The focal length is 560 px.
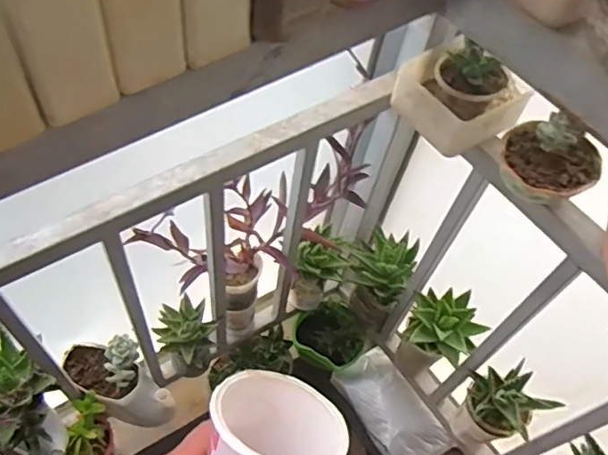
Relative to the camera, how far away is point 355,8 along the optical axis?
51.5cm

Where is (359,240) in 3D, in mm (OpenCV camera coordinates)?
(89, 23, 976)

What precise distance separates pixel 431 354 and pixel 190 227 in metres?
0.413

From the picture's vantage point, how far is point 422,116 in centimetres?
64.2

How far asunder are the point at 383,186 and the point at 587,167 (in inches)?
13.03

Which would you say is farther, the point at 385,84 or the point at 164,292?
the point at 164,292

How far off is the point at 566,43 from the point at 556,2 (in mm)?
38

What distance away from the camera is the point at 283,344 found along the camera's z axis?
1.042 metres

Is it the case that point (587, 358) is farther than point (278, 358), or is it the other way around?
point (278, 358)

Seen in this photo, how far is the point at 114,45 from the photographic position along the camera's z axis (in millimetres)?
383

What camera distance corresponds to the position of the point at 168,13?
39.1cm

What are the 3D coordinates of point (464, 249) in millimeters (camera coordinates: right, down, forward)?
(307, 44, 1157)

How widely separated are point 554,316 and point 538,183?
0.321m

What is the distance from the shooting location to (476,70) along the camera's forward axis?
2.013 ft

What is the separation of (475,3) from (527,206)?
20.9cm

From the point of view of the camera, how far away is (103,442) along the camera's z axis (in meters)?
0.809

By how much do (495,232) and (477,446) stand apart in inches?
15.92

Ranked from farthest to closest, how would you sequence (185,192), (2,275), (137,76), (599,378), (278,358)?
(278,358) > (599,378) > (185,192) > (2,275) > (137,76)

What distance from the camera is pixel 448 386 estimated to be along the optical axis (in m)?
0.935

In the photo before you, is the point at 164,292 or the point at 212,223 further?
the point at 164,292

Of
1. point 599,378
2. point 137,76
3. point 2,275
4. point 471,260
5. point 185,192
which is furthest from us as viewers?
point 471,260

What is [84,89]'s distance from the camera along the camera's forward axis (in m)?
0.392

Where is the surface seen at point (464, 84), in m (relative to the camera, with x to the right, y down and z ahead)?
(0.163, -0.149, 0.620)
